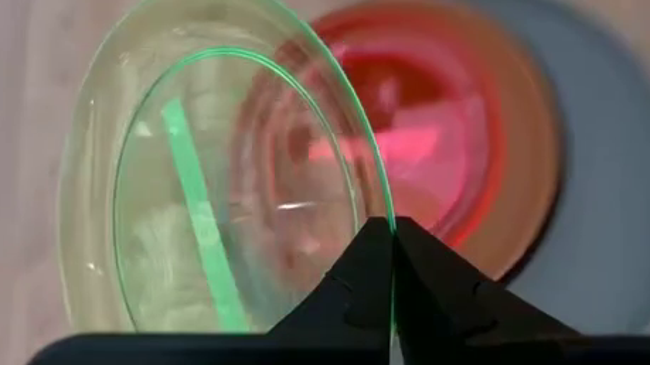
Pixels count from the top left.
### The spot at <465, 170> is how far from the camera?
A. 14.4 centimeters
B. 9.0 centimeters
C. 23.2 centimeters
C

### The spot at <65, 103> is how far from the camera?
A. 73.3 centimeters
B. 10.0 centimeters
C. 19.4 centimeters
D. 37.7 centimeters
D

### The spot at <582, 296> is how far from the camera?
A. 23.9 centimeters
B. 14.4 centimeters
A

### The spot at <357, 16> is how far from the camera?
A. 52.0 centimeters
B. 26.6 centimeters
B

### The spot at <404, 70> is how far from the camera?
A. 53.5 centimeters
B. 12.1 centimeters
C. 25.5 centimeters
C

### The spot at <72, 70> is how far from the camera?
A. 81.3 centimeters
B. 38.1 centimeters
B

